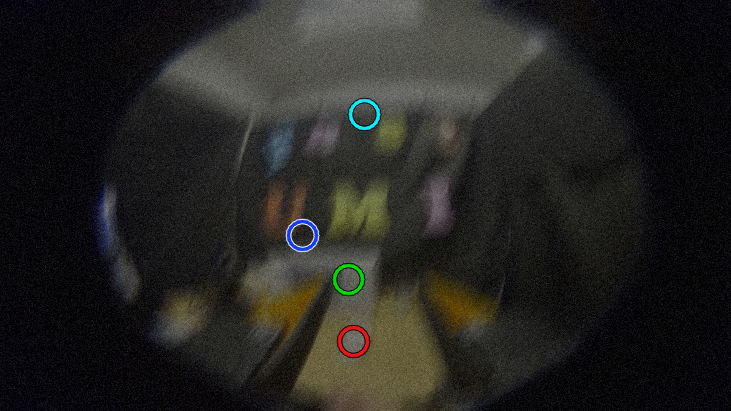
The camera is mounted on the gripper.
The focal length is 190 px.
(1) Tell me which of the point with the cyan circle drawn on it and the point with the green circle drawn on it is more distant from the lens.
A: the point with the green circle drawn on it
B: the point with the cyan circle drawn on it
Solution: B: the point with the cyan circle drawn on it
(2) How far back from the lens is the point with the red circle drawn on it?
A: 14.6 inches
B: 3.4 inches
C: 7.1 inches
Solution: A: 14.6 inches
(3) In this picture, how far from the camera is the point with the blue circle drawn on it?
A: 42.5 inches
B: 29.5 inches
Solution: A: 42.5 inches
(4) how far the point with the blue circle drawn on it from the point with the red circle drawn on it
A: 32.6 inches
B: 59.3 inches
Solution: A: 32.6 inches
